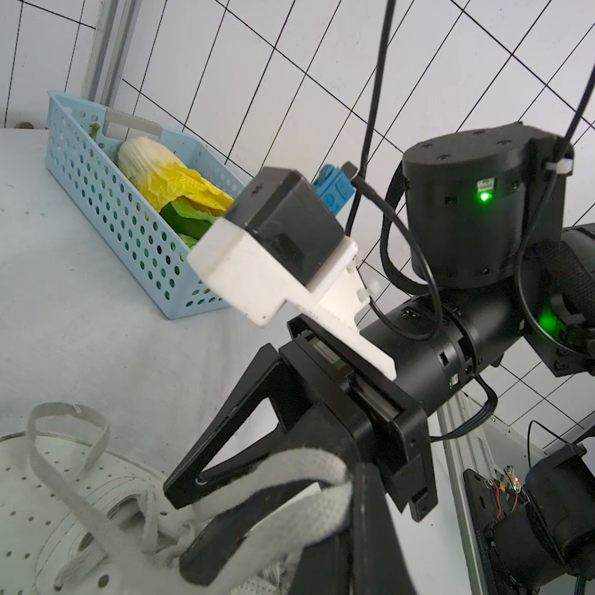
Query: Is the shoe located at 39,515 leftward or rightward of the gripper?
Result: Left
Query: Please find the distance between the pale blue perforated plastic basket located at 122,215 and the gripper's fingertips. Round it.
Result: Roughly 35cm
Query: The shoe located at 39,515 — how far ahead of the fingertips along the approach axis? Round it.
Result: Roughly 4cm
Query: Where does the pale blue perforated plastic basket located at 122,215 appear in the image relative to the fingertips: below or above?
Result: Above
